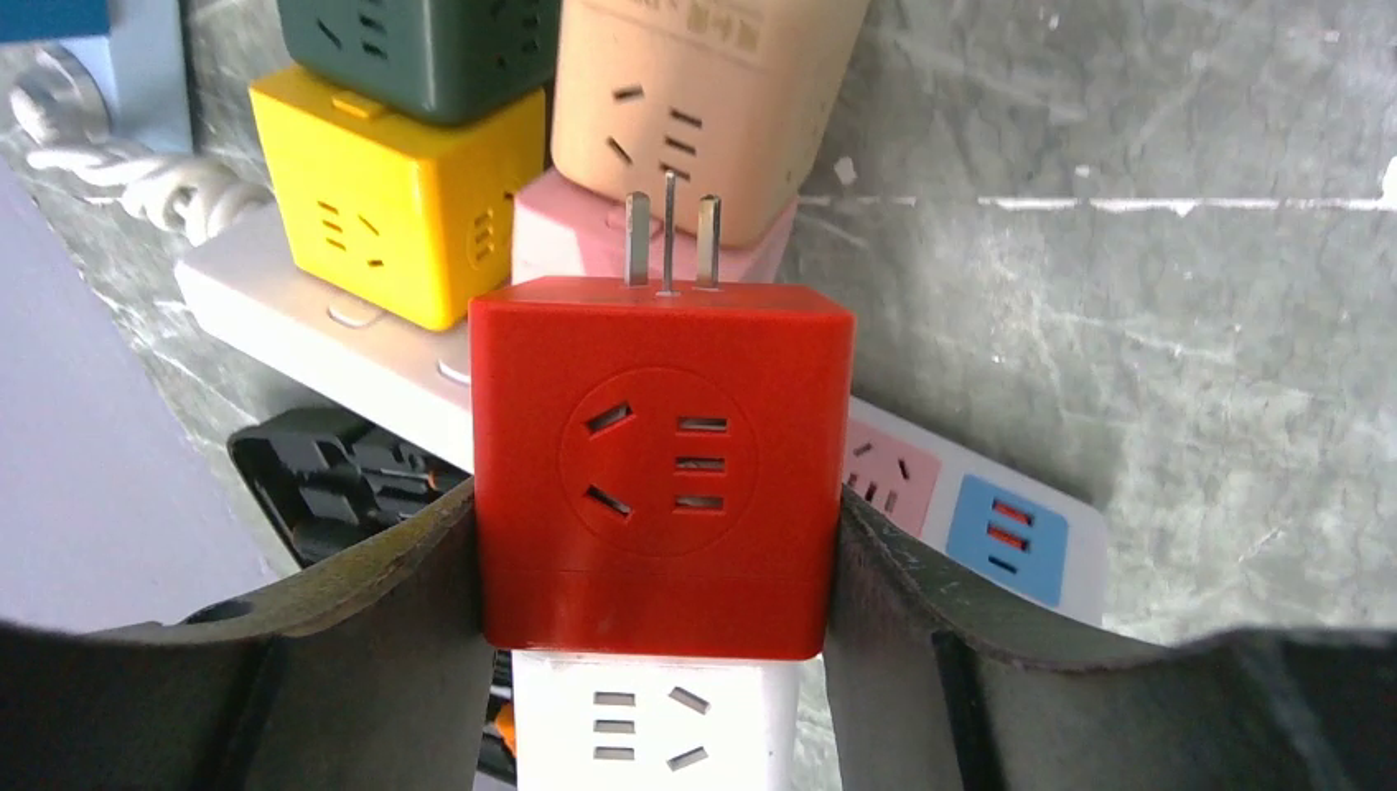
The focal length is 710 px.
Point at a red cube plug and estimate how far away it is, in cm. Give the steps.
Pixel: (661, 388)
Endpoints: (475, 417), (844, 433)
Size in pixels = sqrt((844 - 475)^2 + (433 - 417)^2) = 369 px
Real size: about 6.0 cm
Distance = focal length * real size / size in pixels = 710 * 6.0 / 369 = 11.5 cm
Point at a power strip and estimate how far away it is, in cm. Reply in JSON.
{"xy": [1005, 526], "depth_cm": 21.2}
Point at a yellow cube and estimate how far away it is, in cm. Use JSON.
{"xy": [394, 188], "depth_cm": 18.7}
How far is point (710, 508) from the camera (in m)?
0.116
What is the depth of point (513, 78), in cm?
19.7
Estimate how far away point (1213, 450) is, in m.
0.205
